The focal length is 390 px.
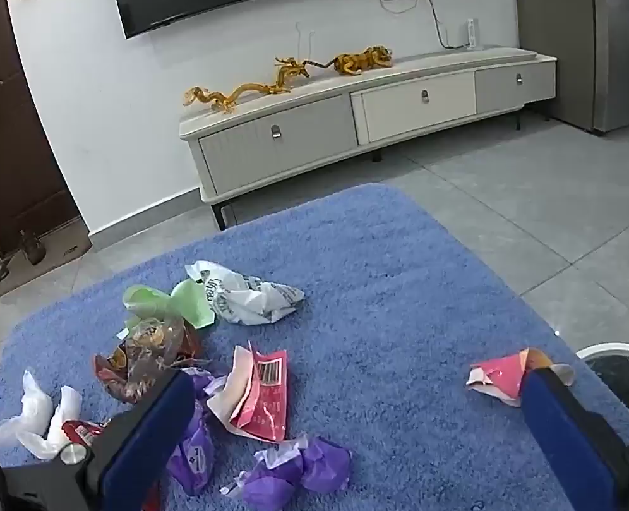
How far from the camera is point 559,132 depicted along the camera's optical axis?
1.660 meters

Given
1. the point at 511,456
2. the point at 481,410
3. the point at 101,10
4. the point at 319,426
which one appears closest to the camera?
the point at 511,456

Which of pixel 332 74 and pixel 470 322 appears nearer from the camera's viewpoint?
pixel 470 322

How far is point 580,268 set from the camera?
0.914 metres

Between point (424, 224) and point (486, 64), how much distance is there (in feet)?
5.026

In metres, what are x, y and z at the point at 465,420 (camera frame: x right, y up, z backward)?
(0.096, -0.109, -0.223)

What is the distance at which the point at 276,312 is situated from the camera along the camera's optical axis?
0.337 m

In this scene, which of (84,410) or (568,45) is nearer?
(84,410)

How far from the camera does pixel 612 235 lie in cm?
98.1

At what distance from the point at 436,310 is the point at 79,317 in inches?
16.47

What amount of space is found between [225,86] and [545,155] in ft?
4.715

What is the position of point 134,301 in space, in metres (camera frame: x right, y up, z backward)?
(-0.159, -0.040, -0.315)

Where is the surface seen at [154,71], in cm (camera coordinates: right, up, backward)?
(-67.0, 73.9, -136.1)

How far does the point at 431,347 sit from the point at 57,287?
70.49 inches

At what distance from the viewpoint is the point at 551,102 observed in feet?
5.776

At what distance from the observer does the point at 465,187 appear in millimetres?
1384

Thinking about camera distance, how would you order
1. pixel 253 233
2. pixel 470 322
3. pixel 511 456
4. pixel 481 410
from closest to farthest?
pixel 511 456
pixel 481 410
pixel 470 322
pixel 253 233

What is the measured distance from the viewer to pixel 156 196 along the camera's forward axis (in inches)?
64.57

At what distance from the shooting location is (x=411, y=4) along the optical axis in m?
1.522

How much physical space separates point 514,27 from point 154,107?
1.937 metres

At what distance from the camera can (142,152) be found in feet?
4.977

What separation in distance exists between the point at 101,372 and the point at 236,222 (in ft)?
4.156

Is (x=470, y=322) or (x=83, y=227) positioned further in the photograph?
(x=83, y=227)
